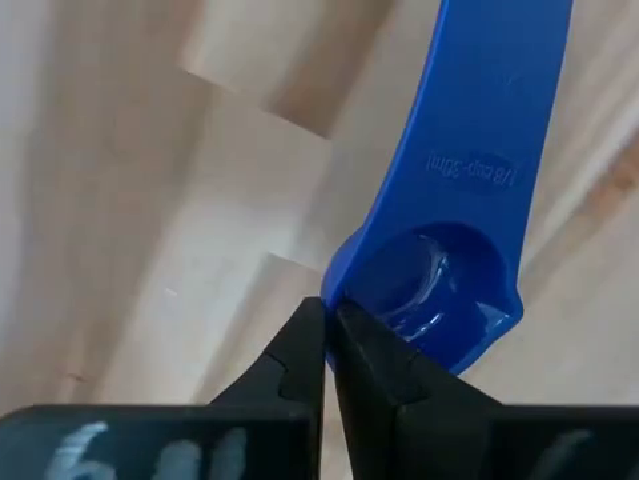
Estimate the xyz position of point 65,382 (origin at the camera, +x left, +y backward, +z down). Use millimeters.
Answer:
(91, -147, 51)

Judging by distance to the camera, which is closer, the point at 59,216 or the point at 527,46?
the point at 527,46

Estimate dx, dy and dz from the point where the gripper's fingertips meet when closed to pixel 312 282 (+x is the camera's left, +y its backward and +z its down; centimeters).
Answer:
(0.6, -3.7, -0.6)

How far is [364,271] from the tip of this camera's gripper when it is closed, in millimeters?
15

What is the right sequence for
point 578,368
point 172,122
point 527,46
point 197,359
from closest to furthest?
1. point 527,46
2. point 172,122
3. point 197,359
4. point 578,368

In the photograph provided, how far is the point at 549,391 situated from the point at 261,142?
166 mm

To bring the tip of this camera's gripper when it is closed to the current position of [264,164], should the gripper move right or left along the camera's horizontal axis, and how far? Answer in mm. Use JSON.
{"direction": "left", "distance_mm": 19}

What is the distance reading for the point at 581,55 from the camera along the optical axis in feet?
0.426

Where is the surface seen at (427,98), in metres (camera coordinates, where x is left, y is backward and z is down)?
(-0.022, -0.090, -0.029)

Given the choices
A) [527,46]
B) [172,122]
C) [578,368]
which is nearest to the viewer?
[527,46]

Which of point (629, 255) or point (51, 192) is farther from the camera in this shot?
point (629, 255)

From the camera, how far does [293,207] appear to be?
0.134 metres

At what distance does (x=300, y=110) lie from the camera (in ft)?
0.399

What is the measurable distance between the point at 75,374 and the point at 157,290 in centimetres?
4.7

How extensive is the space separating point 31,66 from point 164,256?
6.2cm

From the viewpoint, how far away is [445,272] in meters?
0.121

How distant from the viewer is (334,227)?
14.0 cm

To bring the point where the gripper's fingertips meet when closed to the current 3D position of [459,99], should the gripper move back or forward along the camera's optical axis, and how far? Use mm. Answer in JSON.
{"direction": "back", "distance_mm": 17}

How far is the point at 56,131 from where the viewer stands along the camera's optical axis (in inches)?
4.40

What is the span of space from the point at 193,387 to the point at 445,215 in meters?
0.113

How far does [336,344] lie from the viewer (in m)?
0.092

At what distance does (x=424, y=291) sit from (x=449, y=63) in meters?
0.059

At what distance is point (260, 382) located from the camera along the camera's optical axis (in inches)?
2.51

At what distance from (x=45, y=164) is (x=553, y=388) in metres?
0.213

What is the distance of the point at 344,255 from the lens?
10.6cm

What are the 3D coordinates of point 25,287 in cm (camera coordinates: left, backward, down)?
(9.3, -12.9, 1.5)
